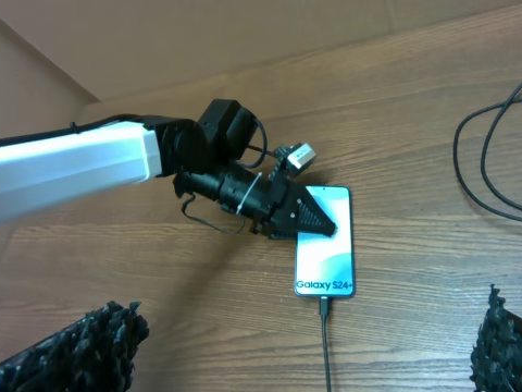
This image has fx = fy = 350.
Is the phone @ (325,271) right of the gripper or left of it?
right

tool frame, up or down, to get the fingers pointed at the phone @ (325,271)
down

